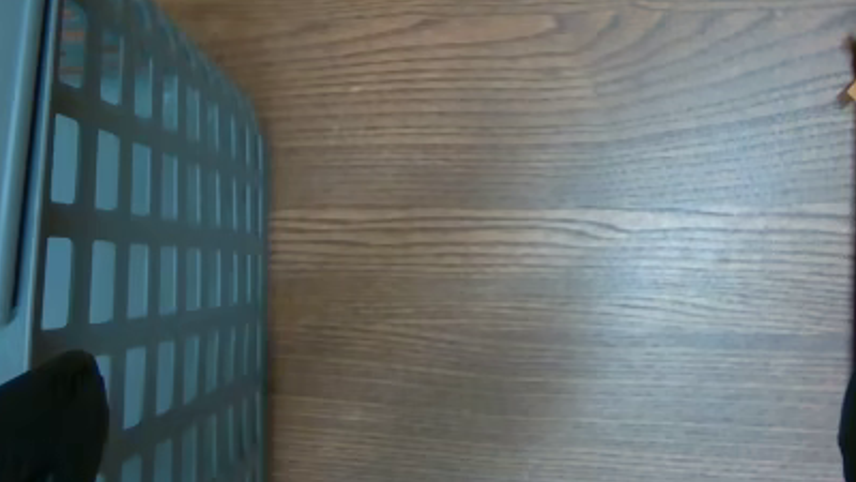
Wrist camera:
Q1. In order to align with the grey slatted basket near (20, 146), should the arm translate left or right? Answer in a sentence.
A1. Relative to my fingers, the grey slatted basket near (20, 146) is on my left.

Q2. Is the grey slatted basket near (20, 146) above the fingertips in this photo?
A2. Yes.

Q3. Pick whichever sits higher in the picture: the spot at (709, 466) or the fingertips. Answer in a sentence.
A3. In the picture, the fingertips appear higher than the spot at (709, 466).

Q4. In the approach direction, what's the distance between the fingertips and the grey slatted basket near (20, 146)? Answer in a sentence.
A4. Counting only the direction the gripper points, the grey slatted basket near (20, 146) is ahead of the jaw tips by 70 millimetres.

